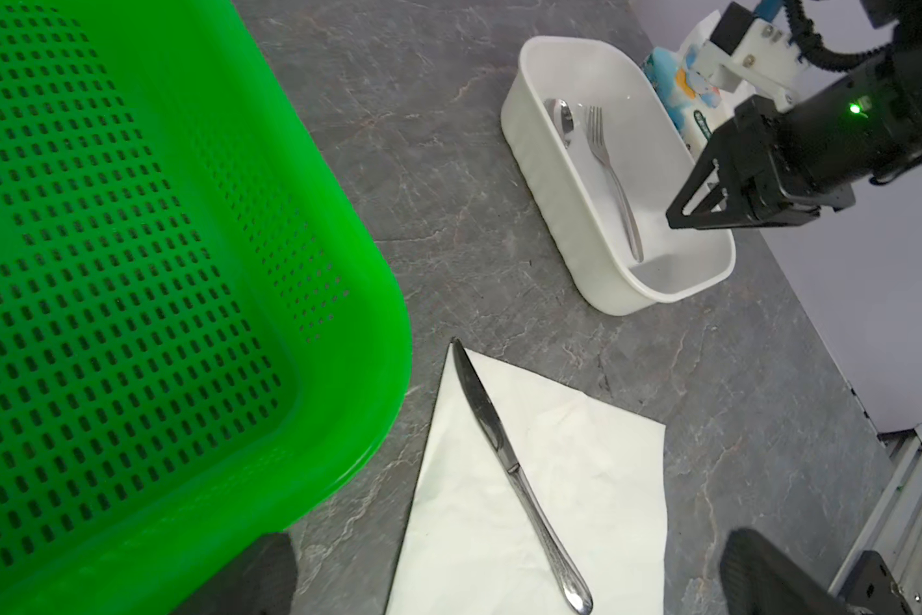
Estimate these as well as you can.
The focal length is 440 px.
(1) Left or right: which direction should I push the green perforated basket at (69, 264) to widen its gap from the photo's centre line?
Solution: Left.
(2) Is the green perforated basket at (69, 264)'s pixel x-coordinate greater than half the image width?
Solution: No.
